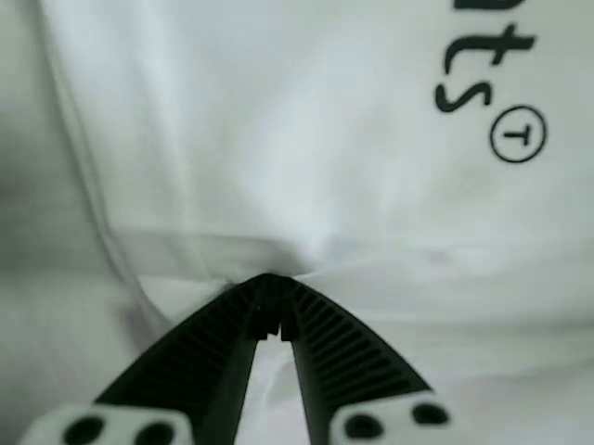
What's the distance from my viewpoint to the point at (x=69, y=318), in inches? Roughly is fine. 6 in
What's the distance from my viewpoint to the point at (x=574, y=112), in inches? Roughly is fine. 5 in
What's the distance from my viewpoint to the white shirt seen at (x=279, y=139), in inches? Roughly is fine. 5 in
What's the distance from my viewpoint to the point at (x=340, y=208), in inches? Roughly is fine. 5 in
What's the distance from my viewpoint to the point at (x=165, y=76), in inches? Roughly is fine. 4 in
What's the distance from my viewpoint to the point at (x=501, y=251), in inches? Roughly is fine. 6 in
